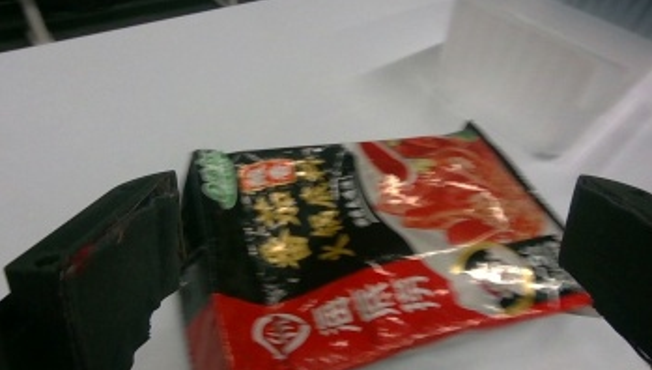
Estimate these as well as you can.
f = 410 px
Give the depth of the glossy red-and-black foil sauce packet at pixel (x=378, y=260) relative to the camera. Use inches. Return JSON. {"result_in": 8.1}
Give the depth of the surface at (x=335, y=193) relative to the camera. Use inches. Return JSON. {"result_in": 9.6}
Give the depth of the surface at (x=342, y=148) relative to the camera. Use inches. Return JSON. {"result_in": 10.5}
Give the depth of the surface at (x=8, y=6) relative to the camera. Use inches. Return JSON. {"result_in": 65.0}
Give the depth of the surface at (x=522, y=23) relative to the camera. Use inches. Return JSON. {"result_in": 11.0}
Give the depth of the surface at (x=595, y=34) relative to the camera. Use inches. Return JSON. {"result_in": 16.8}
